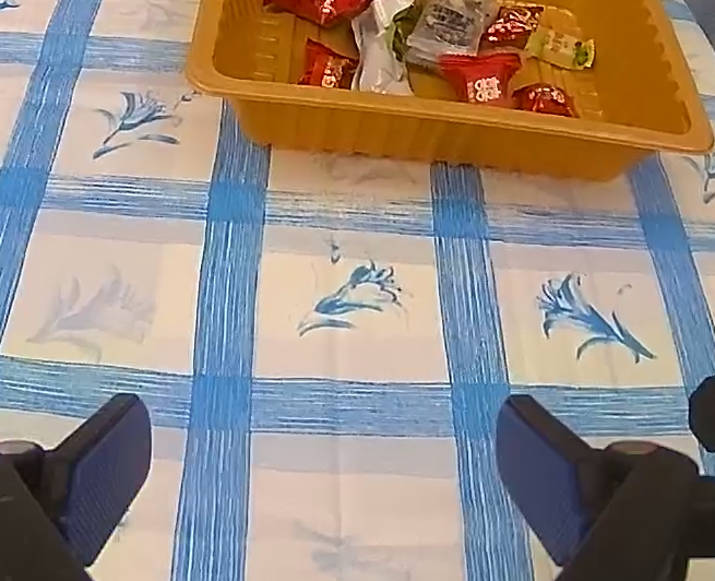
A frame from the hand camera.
I'd like the distance from the camera to the wrapped snacks seen at (433, 35). Measure in cm. Number only.
47.3
Camera distance of the spot at (392, 439)? Measure in cm. Number only.
35.2
quick q: the spot at (485, 25) farther from cam than the spot at (215, 169)?
yep
please estimate depth for the orange tray seen at (663, 44)
Measure in cm. Number only.
43.9
Check which of the table seen at (18, 221) and the spot at (157, 74) is farther from the camera.
spot at (157, 74)
